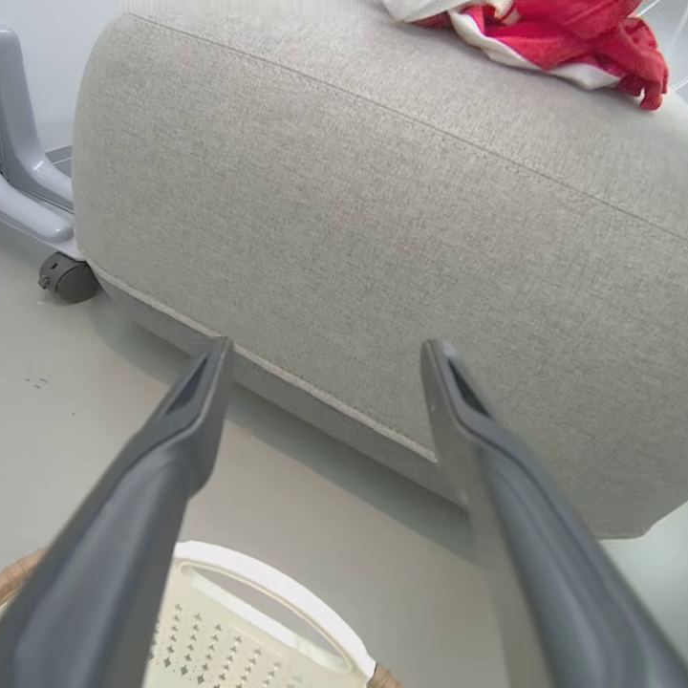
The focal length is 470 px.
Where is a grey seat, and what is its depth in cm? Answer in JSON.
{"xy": [361, 192], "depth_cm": 27.9}
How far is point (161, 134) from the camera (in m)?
0.316
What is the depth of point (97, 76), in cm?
33.7
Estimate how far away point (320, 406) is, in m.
0.378
